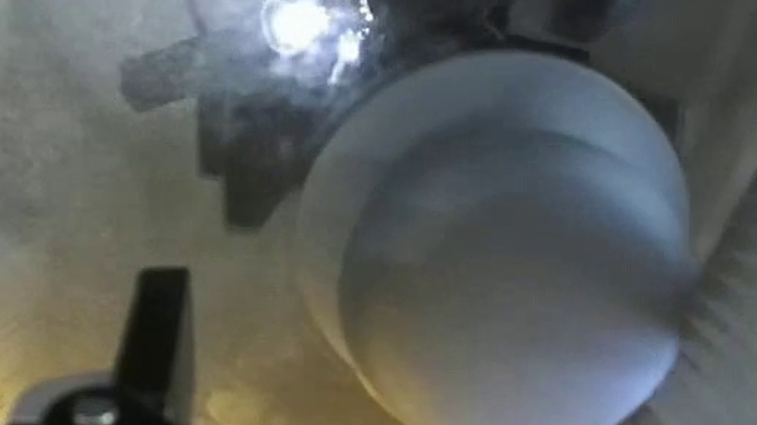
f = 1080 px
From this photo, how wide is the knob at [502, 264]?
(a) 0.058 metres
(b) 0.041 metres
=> (a)
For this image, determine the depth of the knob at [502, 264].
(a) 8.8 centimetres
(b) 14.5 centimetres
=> (b)
